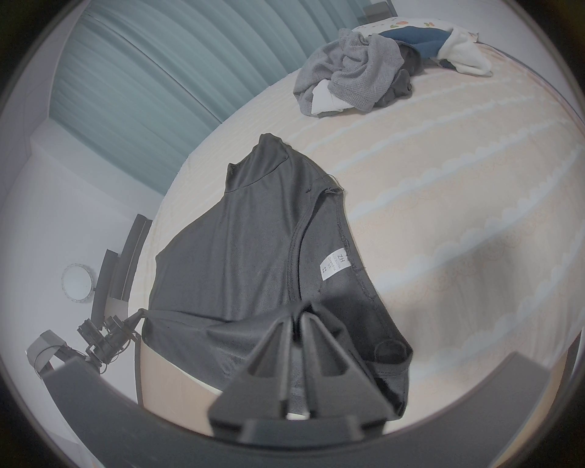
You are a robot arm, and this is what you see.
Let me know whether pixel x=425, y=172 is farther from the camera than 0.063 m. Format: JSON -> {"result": true}
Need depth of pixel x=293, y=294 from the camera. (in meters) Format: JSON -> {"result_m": 0.153}
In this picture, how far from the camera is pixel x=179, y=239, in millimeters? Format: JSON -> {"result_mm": 399}
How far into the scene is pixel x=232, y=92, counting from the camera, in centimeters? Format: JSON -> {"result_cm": 104.7}
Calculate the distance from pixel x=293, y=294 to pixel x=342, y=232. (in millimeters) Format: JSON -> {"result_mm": 80}
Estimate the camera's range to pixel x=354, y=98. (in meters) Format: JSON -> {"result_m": 0.194}
